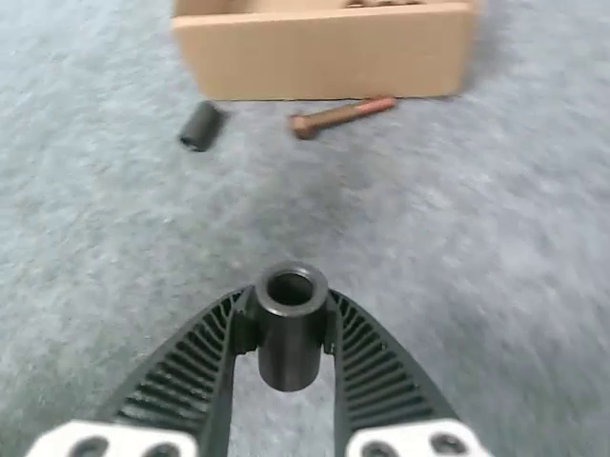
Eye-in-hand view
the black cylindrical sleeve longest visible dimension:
1.4 in.
